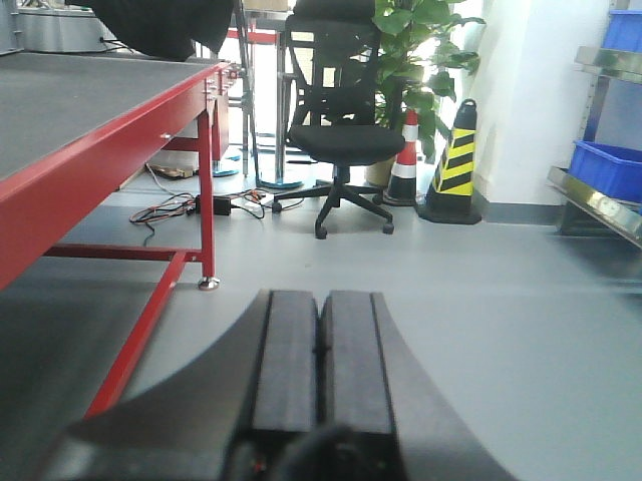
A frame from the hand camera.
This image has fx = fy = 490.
How far off is the point at column 598, row 300 from whoever took this picture, in feet?
Answer: It's roughly 6.2 ft from the lens.
Give the 3D distance separating the point at column 97, row 241 and the point at column 275, row 442. I need it in feet.
Answer: Roughly 7.8 ft in a straight line.
what is distance of the point at column 97, row 241 to the camera
I need it in feet.
Answer: 7.4 ft, roughly.
From the camera's point of view, is the point at column 461, row 121 or the point at column 275, row 442 farther away?
Answer: The point at column 461, row 121 lies farther out.
How far does the camera sit from the point at column 257, row 156, in feet?
Answer: It's about 9.1 ft away.
Distance of the point at column 221, row 281 from the lens, in feet?
Answer: Roughly 6.4 ft.
Tell me if the point at column 22, row 74 is nearer to the camera than 8.5 ft. Reply YES or NO.
Answer: YES
Distance, the point at column 461, row 121 to the point at column 221, row 281, in feet?
Answer: That's roughly 4.8 ft.
